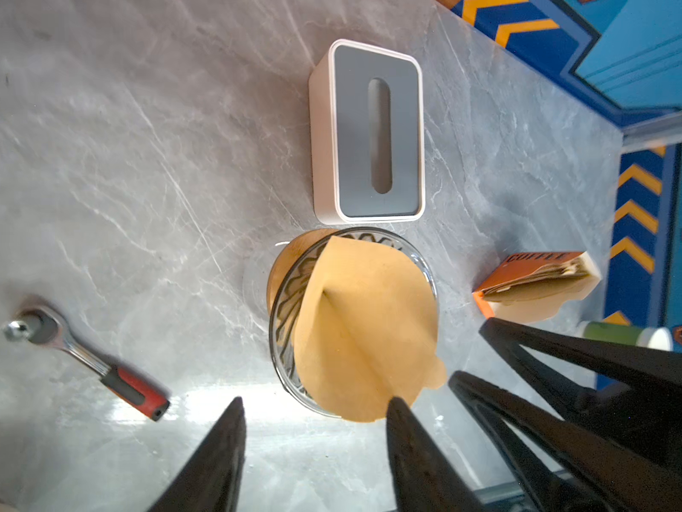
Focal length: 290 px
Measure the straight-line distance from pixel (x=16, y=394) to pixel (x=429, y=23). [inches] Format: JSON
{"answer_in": 24.9}
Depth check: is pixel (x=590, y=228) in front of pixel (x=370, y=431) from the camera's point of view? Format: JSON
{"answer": false}
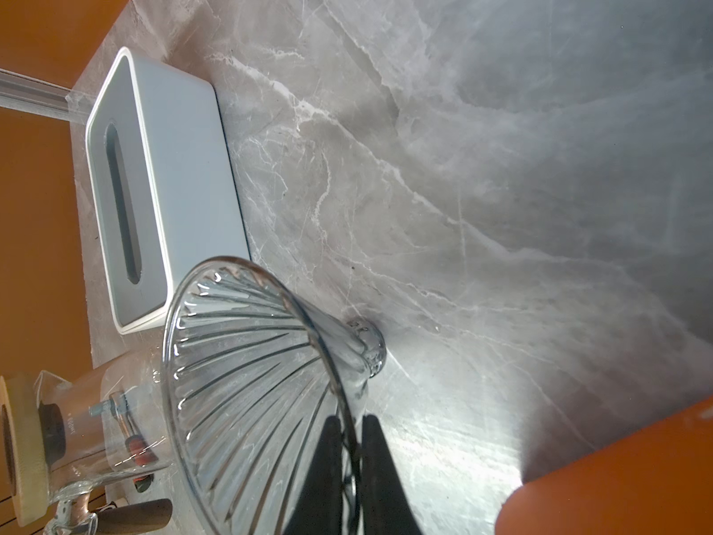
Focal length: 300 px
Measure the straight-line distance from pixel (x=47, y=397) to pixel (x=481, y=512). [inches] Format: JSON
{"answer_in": 12.2}
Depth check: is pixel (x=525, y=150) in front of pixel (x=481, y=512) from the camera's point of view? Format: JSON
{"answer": true}
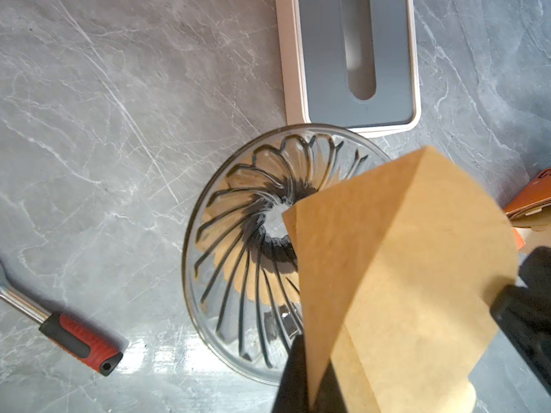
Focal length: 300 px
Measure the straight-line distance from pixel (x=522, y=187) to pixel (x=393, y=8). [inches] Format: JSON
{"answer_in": 12.1}
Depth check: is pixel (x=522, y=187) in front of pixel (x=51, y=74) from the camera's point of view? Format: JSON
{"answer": false}
